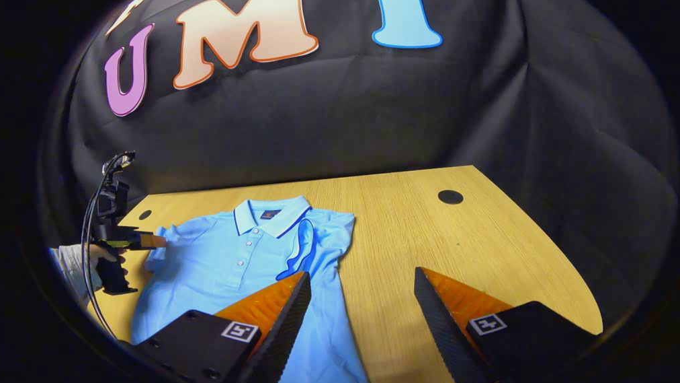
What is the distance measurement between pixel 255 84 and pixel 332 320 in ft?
1.643

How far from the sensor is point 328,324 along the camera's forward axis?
219 millimetres

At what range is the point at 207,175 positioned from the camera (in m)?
0.526

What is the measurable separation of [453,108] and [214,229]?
648 mm

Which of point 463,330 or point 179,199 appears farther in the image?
point 179,199

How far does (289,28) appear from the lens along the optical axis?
319 mm

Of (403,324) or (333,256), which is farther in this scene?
(333,256)

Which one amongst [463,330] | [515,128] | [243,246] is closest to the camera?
[463,330]

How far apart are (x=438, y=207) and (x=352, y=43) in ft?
1.416

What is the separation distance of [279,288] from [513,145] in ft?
2.482

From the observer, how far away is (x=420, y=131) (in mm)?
486

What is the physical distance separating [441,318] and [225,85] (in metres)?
0.545

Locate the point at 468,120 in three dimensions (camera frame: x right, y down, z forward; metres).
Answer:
(0.348, -0.218, 0.481)

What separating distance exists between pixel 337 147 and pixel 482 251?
15.57 inches

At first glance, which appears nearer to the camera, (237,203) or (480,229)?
(480,229)

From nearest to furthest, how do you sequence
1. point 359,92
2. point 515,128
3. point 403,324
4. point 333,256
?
point 403,324 < point 333,256 < point 359,92 < point 515,128

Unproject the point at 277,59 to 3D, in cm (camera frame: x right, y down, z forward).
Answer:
(-14.0, -31.0, 35.9)

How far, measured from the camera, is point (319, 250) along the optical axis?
317mm

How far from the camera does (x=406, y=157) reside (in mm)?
529

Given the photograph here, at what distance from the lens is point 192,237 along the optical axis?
379mm

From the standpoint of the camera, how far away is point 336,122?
1.512 feet

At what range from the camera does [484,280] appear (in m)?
0.234

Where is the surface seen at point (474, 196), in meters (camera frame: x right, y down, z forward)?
(0.292, 0.016, 0.403)
